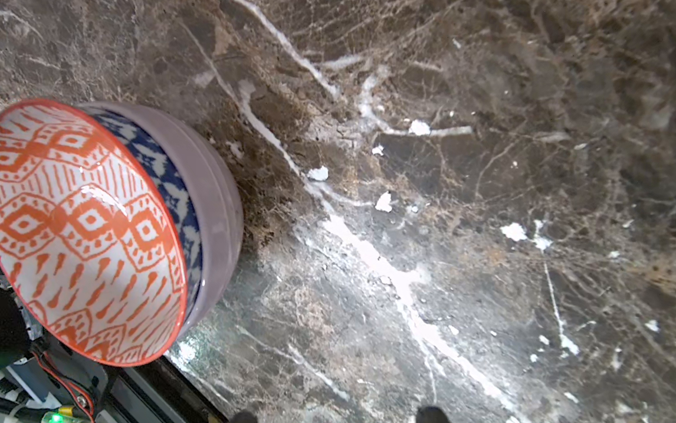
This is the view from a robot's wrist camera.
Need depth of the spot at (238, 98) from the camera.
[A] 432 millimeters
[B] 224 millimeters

[B]

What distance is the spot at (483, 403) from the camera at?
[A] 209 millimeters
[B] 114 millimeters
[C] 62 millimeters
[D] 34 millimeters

[A]

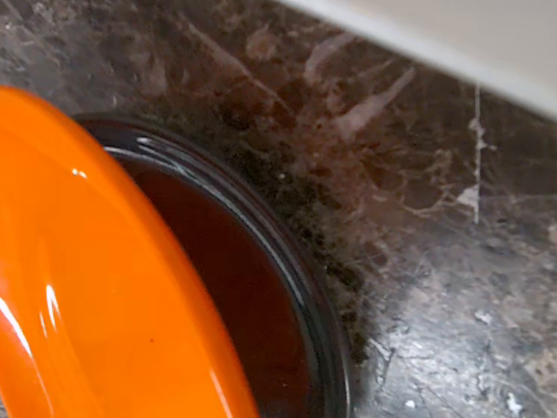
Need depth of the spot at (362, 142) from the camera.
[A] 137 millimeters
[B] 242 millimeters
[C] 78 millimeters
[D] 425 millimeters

[A]

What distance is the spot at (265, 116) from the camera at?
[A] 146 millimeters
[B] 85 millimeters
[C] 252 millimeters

[A]

